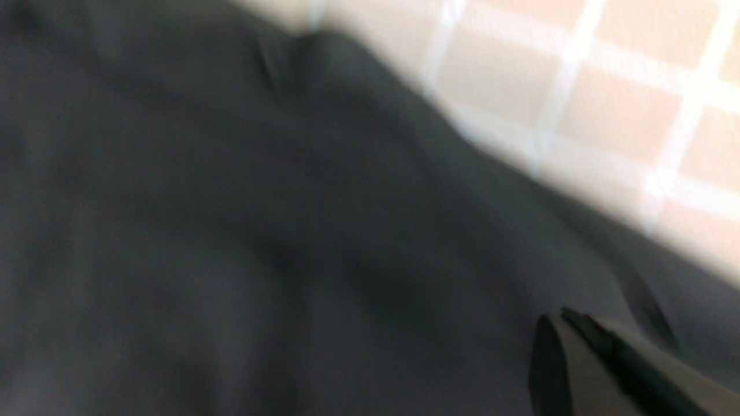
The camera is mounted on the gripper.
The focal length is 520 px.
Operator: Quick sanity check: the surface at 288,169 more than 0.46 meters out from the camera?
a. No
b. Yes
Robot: a
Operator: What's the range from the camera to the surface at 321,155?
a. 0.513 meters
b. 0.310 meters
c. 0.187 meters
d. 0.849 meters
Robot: c
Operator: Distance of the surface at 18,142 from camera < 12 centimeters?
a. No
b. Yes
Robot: a
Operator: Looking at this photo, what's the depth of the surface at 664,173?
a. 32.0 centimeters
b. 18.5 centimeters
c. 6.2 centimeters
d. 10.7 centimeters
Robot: b
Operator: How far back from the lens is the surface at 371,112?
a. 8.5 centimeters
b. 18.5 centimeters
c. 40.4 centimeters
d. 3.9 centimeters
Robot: b
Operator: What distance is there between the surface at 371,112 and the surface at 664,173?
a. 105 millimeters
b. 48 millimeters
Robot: a
